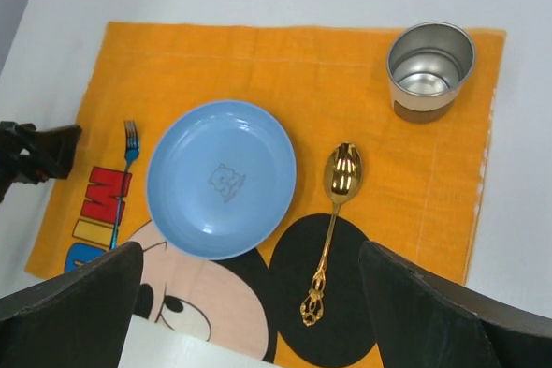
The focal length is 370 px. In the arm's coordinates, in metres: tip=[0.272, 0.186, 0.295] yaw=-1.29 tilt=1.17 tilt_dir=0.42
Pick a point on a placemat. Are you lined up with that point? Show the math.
Placemat: at (318, 79)
Spot straight below the gripper: (330, 283)
Offset right in the image ≈ -0.002 m
Offset up in the image ≈ 0.250 m
Image right, in the arm's axes = (cos(yaw), sin(yaw)) = (cos(-1.29), sin(-1.29)) = (0.277, -0.961)
Image up, in the arm's axes = (-sin(yaw), cos(yaw)) = (0.961, 0.277)
Move = offset right × image right + offset up × image up = -0.002 × (0.277, -0.961) + 0.250 × (0.961, 0.277) = (0.240, 0.071) m
New position = tip + move = (0.272, 0.186) + (0.240, 0.071) = (0.512, 0.257) m
Distance to move = √(0.240² + 0.071²) = 0.250 m
Lined up (within 0.02 m)? 0.250 ≥ 0.02, so no
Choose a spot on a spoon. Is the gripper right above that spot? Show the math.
Spoon: at (343, 172)
Spot straight below the gripper: (330, 283)
Offset right in the image ≈ 0.023 m
Offset up in the image ≈ 0.117 m
Image right, in the arm's axes = (cos(yaw), sin(yaw)) = (cos(-1.29), sin(-1.29)) = (0.277, -0.961)
Image up, in the arm's axes = (-sin(yaw), cos(yaw)) = (0.961, 0.277)
Move = offset right × image right + offset up × image up = 0.023 × (0.277, -0.961) + 0.117 × (0.961, 0.277) = (0.119, 0.010) m
New position = tip + move = (0.272, 0.186) + (0.119, 0.010) = (0.391, 0.196) m
Distance to move = √(0.119² + 0.010²) = 0.119 m
Lined up (within 0.02 m)? 0.119 ≥ 0.02, so no
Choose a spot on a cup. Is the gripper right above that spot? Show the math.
Cup: at (430, 61)
Spot straight below the gripper: (330, 283)
Offset right in the image ≈ 0.123 m
Offset up in the image ≈ 0.229 m
Image right, in the arm's axes = (cos(yaw), sin(yaw)) = (cos(-1.29), sin(-1.29)) = (0.277, -0.961)
Image up, in the arm's axes = (-sin(yaw), cos(yaw)) = (0.961, 0.277)
Move = offset right × image right + offset up × image up = 0.123 × (0.277, -0.961) + 0.229 × (0.961, 0.277) = (0.254, -0.055) m
New position = tip + move = (0.272, 0.186) + (0.254, -0.055) = (0.526, 0.131) m
Distance to move = √(0.254² + (-0.055)²) = 0.260 m
Lined up (within 0.02 m)? 0.260 ≥ 0.02, so no
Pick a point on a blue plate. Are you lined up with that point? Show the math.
Blue plate: at (223, 173)
Spot straight below the gripper: (330, 283)
Offset right in the image ≈ -0.129 m
Offset up in the image ≈ 0.138 m
Image right, in the arm's axes = (cos(yaw), sin(yaw)) = (cos(-1.29), sin(-1.29)) = (0.277, -0.961)
Image up, in the arm's axes = (-sin(yaw), cos(yaw)) = (0.961, 0.277)
Move = offset right × image right + offset up × image up = -0.129 × (0.277, -0.961) + 0.138 × (0.961, 0.277) = (0.097, 0.162) m
New position = tip + move = (0.272, 0.186) + (0.097, 0.162) = (0.369, 0.348) m
Distance to move = √(0.097² + 0.162²) = 0.189 m
Lined up (within 0.02 m)? 0.189 ≥ 0.02, so no
